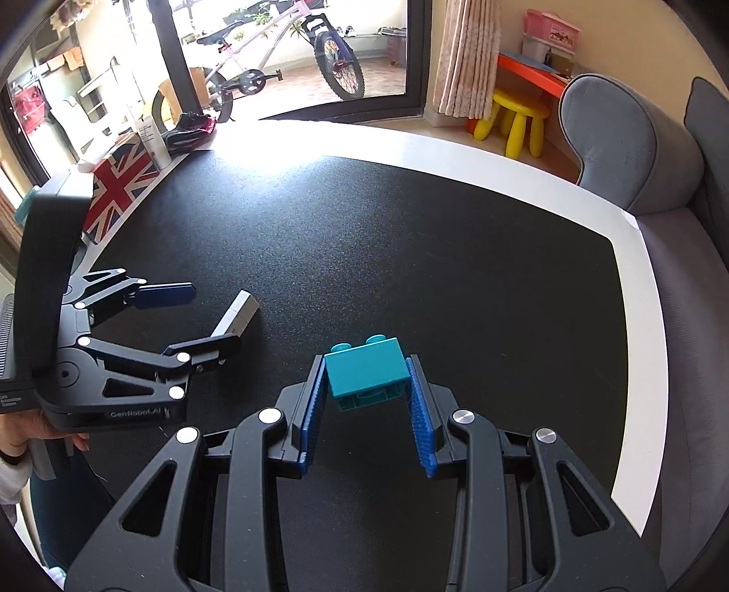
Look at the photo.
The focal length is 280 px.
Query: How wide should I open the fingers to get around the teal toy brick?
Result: 31 mm
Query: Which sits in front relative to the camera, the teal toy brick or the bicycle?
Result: the teal toy brick
